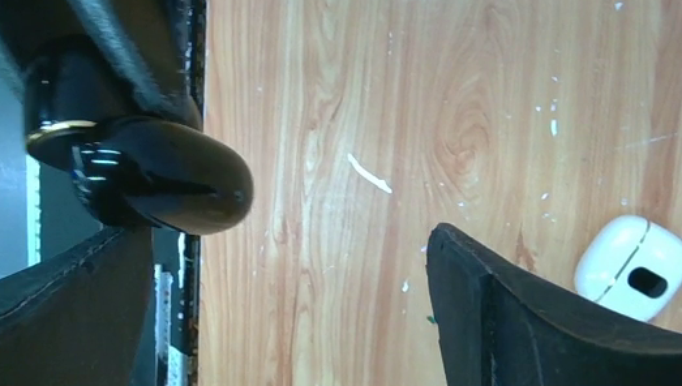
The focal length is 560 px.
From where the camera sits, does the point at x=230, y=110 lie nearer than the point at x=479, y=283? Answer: no
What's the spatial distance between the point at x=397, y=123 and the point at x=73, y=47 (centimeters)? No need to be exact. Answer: 23 centimeters
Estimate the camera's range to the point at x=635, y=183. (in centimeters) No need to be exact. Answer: 31 centimeters
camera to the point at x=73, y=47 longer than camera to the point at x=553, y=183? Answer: no
